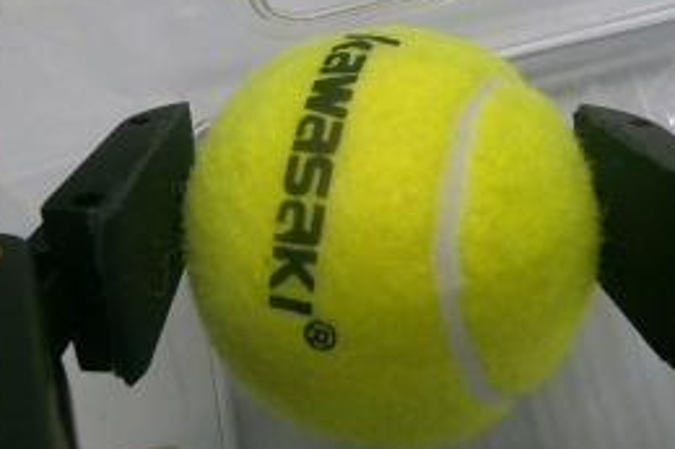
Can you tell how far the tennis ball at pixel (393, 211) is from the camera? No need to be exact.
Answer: Close to 3 inches.
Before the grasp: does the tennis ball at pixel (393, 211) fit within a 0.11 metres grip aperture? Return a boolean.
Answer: True
